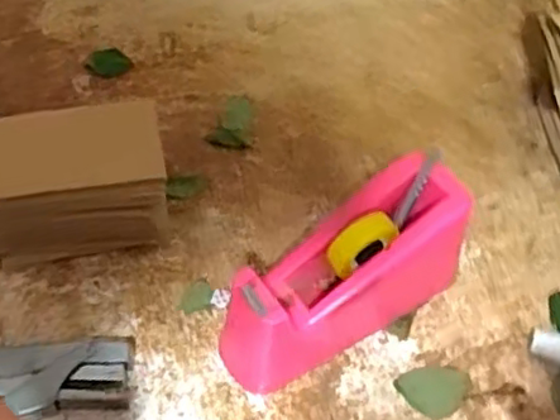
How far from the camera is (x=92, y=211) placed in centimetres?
61.2

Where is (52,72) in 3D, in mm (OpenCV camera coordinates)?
(-218, -131, 754)

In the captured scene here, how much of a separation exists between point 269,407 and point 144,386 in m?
0.096

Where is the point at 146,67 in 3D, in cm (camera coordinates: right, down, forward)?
(-12.8, -13.6, 75.8)

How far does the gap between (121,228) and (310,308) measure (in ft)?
0.562

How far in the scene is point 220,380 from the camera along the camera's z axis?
603 millimetres

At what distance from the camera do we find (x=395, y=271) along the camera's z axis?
578 millimetres

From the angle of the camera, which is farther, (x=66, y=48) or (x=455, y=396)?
(x=66, y=48)

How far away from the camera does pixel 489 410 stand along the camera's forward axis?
597mm

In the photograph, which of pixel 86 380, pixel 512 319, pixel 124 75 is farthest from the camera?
pixel 124 75

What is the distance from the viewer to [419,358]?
2.038ft

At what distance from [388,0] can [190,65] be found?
8.60 inches

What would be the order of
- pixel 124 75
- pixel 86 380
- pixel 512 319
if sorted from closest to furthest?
1. pixel 86 380
2. pixel 512 319
3. pixel 124 75

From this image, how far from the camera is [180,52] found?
786 mm

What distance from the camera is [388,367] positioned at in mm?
617

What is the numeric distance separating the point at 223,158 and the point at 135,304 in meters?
0.158

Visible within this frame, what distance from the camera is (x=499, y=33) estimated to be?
2.642 feet

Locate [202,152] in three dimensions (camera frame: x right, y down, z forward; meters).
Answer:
(-0.069, -0.052, 0.715)

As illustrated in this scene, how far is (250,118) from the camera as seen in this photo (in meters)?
0.745

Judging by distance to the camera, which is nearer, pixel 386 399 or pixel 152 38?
pixel 386 399

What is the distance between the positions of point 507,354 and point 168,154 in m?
0.332

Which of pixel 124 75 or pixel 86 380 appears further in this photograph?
pixel 124 75

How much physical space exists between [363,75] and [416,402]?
0.321 metres
